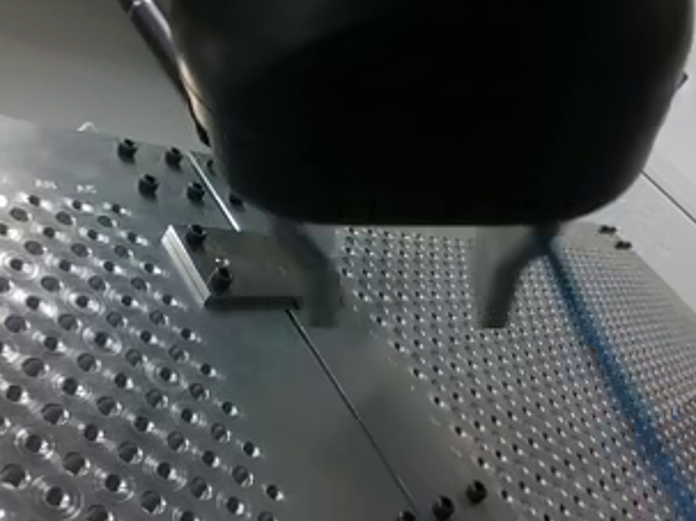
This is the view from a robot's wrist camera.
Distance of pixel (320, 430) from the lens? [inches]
12.2 in.
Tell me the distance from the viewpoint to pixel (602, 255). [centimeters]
82.7 cm.
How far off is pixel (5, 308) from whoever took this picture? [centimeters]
25.8 cm.
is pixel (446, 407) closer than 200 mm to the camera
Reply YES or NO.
NO.
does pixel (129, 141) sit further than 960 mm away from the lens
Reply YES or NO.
NO.
